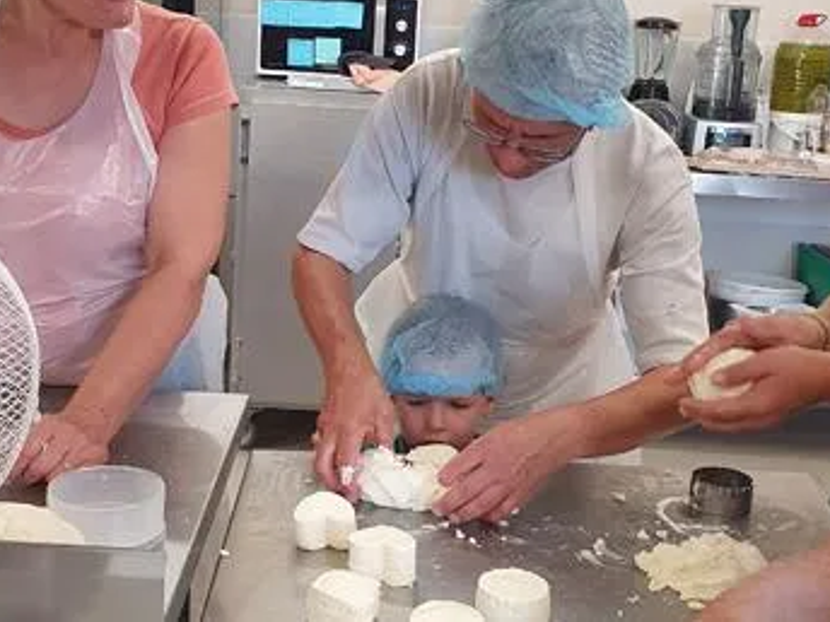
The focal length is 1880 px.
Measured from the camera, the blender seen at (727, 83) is 13.8 ft away.
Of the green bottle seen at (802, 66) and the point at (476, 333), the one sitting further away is the green bottle seen at (802, 66).
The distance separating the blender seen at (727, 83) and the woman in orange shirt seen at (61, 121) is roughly 7.5 ft.
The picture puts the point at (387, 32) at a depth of 13.2 ft.
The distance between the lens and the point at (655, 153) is 7.9 ft.
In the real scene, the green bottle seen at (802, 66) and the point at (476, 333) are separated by 7.0 ft, point to point.
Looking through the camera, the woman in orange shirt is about 7.4 ft away.
